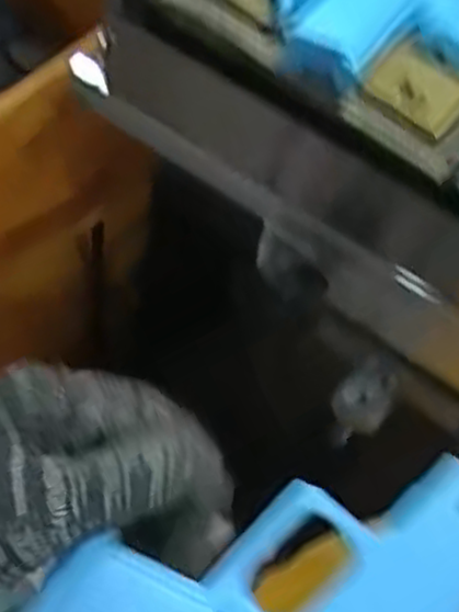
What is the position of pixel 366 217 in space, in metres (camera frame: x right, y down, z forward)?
(0.061, -0.039, 0.392)

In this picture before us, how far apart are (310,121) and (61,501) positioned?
162mm

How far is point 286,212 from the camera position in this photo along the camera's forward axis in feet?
1.165

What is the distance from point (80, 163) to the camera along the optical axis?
1.786 ft

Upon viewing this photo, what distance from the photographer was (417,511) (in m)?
0.255

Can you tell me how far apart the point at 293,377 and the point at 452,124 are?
631 mm

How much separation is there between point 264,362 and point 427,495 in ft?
2.090

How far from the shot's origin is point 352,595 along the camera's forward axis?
0.793 feet

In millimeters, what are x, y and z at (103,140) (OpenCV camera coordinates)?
(-82, -105, 541)

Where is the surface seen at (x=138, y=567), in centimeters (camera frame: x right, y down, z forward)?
(-2.9, 8.4, 25.5)

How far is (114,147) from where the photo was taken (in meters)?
0.553

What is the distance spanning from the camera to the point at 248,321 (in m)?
0.878

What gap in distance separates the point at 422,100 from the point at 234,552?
154mm

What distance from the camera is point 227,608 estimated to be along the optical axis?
24.8cm

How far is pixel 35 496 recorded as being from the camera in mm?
239

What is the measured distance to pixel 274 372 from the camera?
2.934 ft
